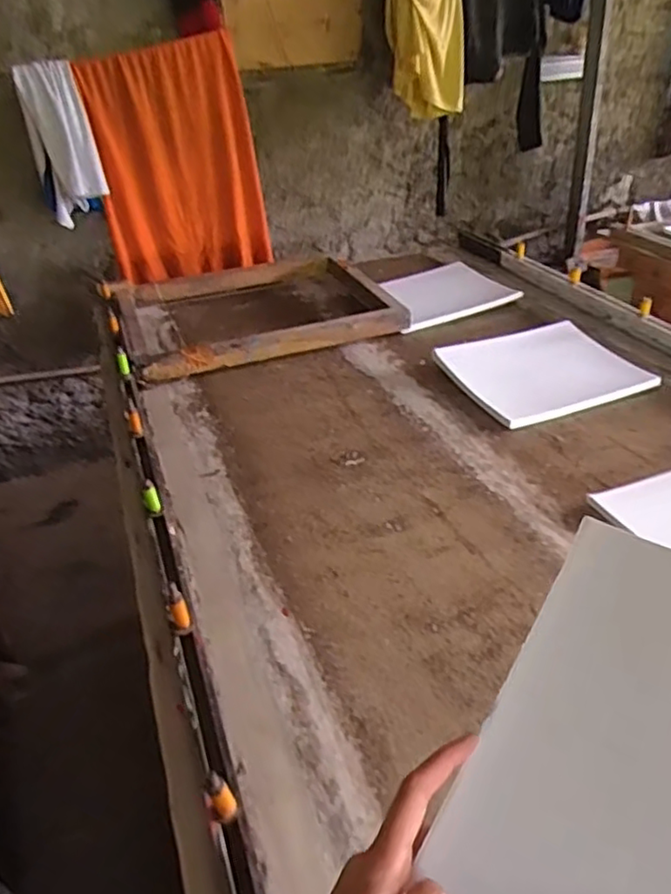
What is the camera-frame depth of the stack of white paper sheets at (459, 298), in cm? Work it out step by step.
Opposite edges: (403, 330), (522, 296)
Real size parallel to the image plane ≈ 25.9 cm
Apparent size = sqrt((522 - 403)^2 + (330 - 296)^2) = 124 px
Focal length ≈ 650 px
Distance from the camera = focal length * real size / apparent size = 650 * 25.9 / 124 = 135.8 cm
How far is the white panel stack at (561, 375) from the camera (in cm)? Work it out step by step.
Opposite edges: (434, 350), (660, 385)
Real size parallel to the image plane ≈ 36.9 cm
Apparent size = sqrt((660 - 434)^2 + (385 - 350)^2) = 229 px
Distance from the camera = focal length * real size / apparent size = 650 * 36.9 / 229 = 104.7 cm
